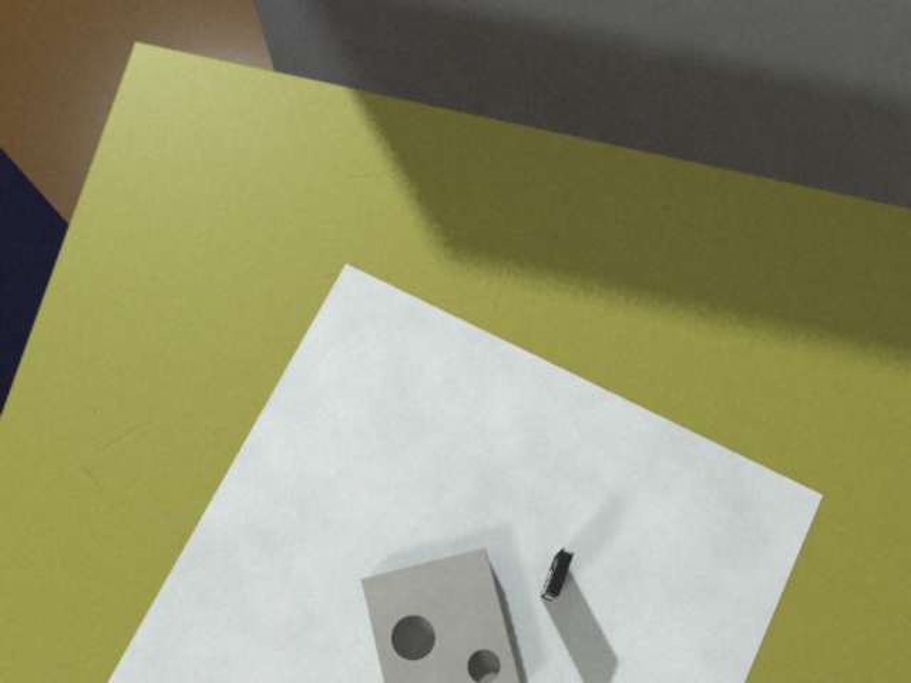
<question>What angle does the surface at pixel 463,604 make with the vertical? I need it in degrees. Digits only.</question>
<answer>90</answer>
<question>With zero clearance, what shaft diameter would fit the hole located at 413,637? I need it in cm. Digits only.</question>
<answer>2.5</answer>
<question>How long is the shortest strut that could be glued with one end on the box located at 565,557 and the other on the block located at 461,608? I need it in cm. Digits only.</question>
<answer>2.5</answer>
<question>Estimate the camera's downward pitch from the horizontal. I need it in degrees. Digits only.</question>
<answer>74</answer>
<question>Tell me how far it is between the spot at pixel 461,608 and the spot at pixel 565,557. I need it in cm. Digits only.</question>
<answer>6.9</answer>
